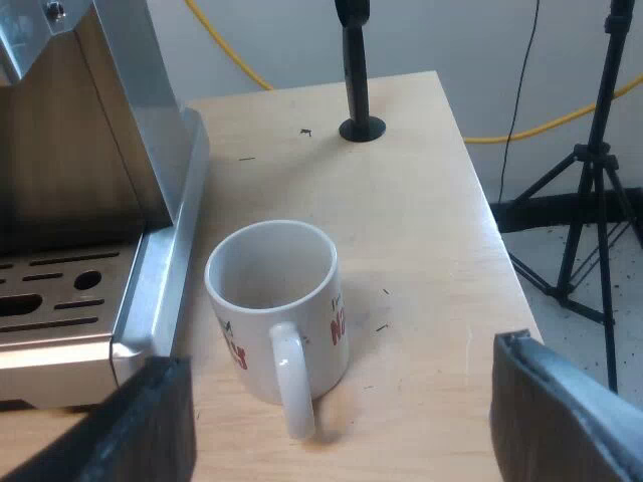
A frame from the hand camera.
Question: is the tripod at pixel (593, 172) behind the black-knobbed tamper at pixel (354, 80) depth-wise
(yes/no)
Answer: yes

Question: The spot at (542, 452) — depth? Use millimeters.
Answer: 95 mm

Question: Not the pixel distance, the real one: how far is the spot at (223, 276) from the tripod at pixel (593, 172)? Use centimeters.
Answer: 96.3 cm

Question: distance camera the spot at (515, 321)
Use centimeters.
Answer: 44.3 cm

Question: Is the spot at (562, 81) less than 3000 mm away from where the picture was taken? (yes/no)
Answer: yes

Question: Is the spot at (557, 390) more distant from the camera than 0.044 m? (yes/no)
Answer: yes

